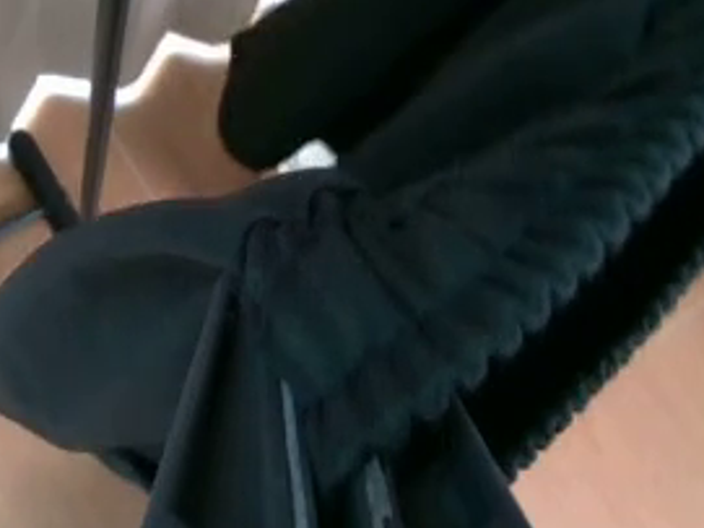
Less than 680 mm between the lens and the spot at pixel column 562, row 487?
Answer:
No
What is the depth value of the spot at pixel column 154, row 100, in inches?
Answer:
Approximately 52.3 in
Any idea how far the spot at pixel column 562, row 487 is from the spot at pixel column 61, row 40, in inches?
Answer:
Approximately 40.1 in
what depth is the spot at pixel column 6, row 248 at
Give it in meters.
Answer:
Approximately 1.184 m
